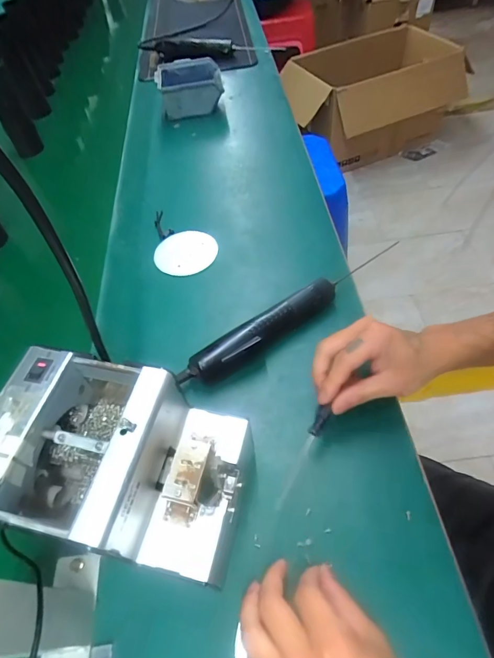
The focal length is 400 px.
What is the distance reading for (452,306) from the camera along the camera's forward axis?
1503 millimetres

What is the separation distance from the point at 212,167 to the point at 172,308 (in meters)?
0.37

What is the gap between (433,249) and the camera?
1682mm

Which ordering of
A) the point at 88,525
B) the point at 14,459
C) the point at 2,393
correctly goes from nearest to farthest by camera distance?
the point at 88,525, the point at 14,459, the point at 2,393

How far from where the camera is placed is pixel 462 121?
229.8cm

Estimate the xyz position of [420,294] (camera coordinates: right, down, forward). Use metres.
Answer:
(0.672, -0.134, 1.531)

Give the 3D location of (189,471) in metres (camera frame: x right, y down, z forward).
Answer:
(-0.043, 0.106, 0.295)

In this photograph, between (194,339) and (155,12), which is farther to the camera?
(155,12)

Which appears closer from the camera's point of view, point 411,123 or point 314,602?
point 314,602

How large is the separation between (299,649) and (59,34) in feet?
5.05

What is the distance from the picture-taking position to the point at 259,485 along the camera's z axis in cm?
38.3

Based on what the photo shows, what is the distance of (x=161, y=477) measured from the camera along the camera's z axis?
0.32 metres

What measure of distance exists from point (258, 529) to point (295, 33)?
92.93 inches

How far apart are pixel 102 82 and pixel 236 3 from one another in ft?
1.80

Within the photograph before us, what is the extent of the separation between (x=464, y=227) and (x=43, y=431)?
188.9 centimetres

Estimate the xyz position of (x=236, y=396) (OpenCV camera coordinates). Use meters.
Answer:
(-0.012, 0.076, 0.443)

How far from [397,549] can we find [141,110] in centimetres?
88.6

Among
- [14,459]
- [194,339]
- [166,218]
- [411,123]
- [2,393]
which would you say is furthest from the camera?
[411,123]

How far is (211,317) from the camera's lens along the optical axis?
0.53 meters

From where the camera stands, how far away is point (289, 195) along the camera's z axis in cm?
66.3

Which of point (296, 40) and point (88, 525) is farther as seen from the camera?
point (296, 40)

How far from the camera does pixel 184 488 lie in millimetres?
289

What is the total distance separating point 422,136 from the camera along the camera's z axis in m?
2.16
